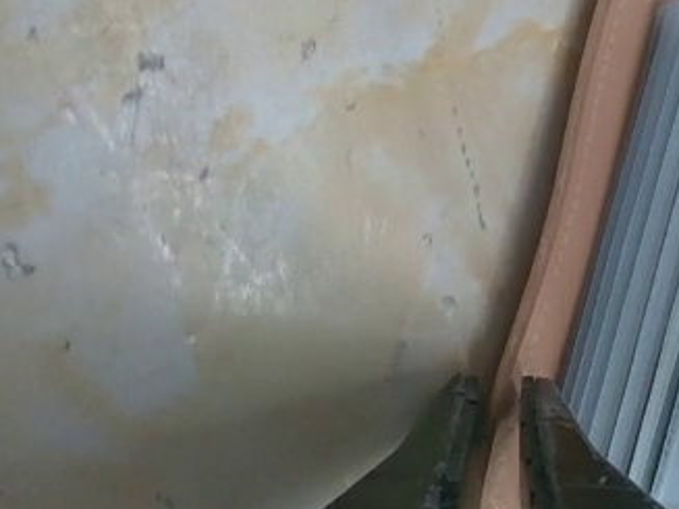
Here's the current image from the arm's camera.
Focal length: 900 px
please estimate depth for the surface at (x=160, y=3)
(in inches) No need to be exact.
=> Depth: 4 inches.
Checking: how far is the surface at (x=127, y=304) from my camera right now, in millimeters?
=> Depth: 118 millimeters.
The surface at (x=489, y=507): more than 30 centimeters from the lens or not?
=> No.
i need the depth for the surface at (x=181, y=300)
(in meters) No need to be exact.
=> 0.12 meters from the camera.
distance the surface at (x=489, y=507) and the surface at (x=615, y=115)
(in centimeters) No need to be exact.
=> Just about 7 centimeters.
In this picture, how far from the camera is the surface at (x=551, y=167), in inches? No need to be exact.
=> Roughly 6 inches.
